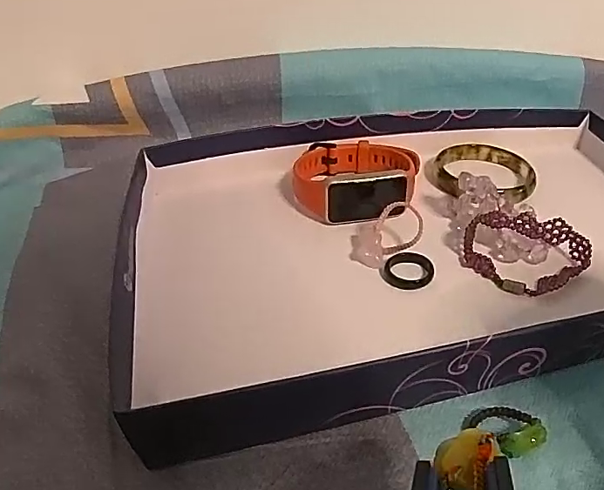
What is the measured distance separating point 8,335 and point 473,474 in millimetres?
215

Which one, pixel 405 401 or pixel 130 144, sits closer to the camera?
pixel 405 401

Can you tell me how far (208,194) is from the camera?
0.992 ft

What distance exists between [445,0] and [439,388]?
1.040ft

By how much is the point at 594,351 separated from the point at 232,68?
0.30 m

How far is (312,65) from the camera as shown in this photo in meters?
0.38

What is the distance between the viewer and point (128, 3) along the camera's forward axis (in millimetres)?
343

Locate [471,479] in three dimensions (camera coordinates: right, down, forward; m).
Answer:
(0.038, 0.055, 0.112)

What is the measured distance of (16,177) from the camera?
36.7 cm

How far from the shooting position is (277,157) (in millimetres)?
312

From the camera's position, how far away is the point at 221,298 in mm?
233

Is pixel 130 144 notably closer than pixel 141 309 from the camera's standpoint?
No

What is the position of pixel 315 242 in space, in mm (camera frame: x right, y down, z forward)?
(7, -1, 260)

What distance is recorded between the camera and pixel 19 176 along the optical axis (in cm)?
36.7

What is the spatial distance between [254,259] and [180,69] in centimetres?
19.0

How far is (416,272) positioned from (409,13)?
238 mm

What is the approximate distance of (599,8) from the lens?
1.258 ft

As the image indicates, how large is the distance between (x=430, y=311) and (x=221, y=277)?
0.10 m

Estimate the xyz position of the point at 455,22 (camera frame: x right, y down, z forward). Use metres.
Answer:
(0.108, -0.179, 0.386)

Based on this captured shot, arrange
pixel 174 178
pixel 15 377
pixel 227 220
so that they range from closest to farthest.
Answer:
pixel 15 377, pixel 227 220, pixel 174 178

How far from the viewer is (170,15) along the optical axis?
35.4cm

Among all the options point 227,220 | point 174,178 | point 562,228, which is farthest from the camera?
point 174,178

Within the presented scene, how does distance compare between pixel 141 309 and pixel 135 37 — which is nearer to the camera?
pixel 141 309
